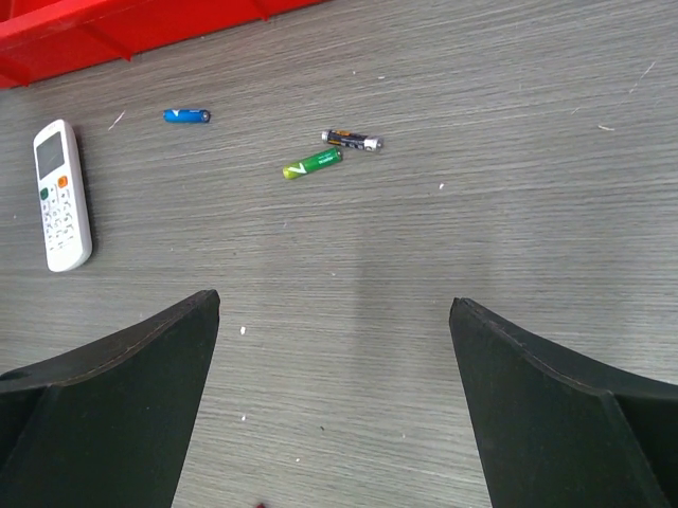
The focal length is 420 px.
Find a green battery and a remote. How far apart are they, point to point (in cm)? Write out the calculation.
Green battery: at (328, 158), depth ≈ 28.4 cm
Remote: at (55, 147), depth ≈ 37.8 cm
Difference across the image ≈ 25.6 cm
Depth difference = 37.8 − 28.4 = 9.4 cm
Straight-line distance = √(difference across the image² + depth difference²) = √(25.6² + 9.4²) = 27.3 cm
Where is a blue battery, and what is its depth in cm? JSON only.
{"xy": [173, 115], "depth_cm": 34.3}
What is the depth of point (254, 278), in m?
0.305
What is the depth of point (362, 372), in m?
0.267
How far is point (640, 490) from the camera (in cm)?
6.0
